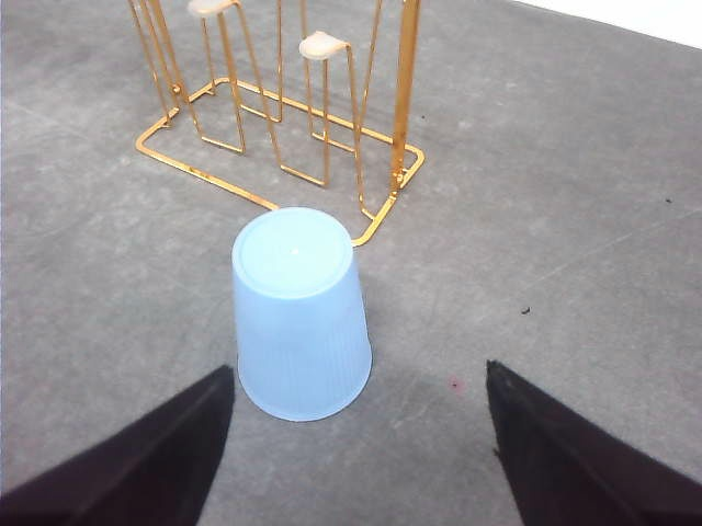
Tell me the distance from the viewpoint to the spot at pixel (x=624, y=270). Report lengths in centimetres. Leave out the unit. 36.9
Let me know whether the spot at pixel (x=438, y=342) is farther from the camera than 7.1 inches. yes
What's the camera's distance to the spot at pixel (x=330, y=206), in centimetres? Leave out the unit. 40.0
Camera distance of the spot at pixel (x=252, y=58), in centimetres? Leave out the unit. 37.6
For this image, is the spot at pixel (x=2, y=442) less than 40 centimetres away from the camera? yes
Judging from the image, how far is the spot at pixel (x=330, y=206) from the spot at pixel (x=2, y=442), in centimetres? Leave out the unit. 26.0
